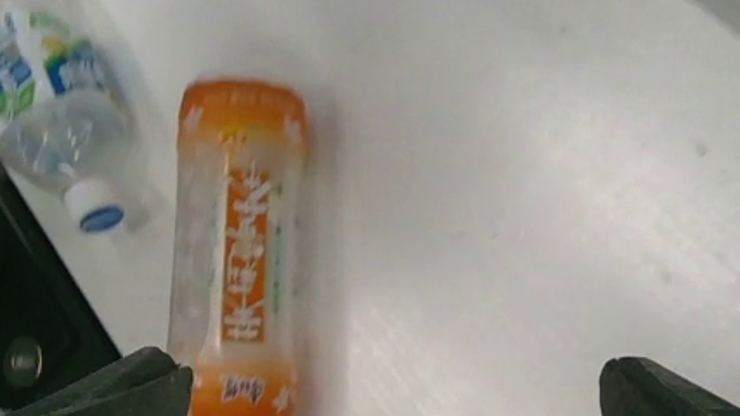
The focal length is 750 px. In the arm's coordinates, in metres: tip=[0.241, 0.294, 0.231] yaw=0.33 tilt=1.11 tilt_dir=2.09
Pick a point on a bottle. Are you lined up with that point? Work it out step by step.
Bottle: at (7, 6)
Going straight down, the gripper lands at: (562, 397)
Error right in the picture ≈ -0.297 m
Error up in the picture ≈ 0.222 m
Picture right, in the arm's axes = (cos(yaw), sin(yaw)) = (cos(0.33), sin(0.33)) = (0.946, 0.324)
Picture up, in the arm's axes = (-sin(yaw), cos(yaw)) = (-0.324, 0.946)
Move = error right · picture right + error up · picture up = -0.297 · (0.946, 0.324) + 0.222 · (-0.324, 0.946) = (-0.353, 0.114) m
New position = tip + move = (0.241, 0.294) + (-0.353, 0.114) = (-0.112, 0.408) m
Distance to move = √((-0.353)² + 0.114²) = 0.371 m
Lined up (within 0.02 m)? 0.371 ≥ 0.02, so no
